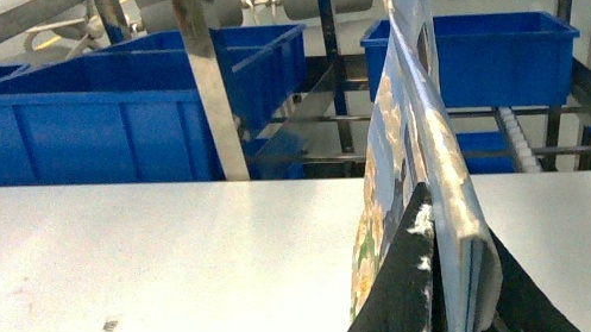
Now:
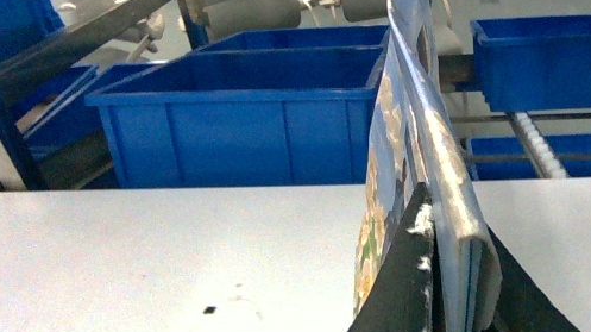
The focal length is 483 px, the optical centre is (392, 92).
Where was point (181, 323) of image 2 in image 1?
out of view
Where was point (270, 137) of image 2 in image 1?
[113, 137]
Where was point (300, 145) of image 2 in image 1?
[141, 145]
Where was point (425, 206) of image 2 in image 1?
on the gripper
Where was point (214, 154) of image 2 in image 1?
[64, 153]
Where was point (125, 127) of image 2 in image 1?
out of view
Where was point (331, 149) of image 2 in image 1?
[170, 148]
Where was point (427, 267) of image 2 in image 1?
on the gripper
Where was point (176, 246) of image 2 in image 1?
out of view
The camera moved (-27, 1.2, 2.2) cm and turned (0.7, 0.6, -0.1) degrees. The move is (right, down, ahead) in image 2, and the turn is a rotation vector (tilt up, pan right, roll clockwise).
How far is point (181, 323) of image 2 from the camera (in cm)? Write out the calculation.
Same point in image 1: out of view, so can't triangulate
Estimated depth ≈ 50.7 cm
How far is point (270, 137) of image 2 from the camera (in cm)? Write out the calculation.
Same point in image 1: (113, 137)
Lens distortion: small
Without the rotation = (113, 137) rotated by (-0.7, -0.6, 0.1) degrees = (106, 143)
Shift in x = 106 − 270 = -164 px
Pixels from centre = 106 − 392 = -286 px
Depth = (focal length × move right − pixels from centre × move ahead) ÷ shift = (483 × (-27) − (-286) × 2.2) ÷ (-164) = (-13041 − (-629.2)) ÷ (-164) = -12411.8 ÷ (-164) = 75.7 cm
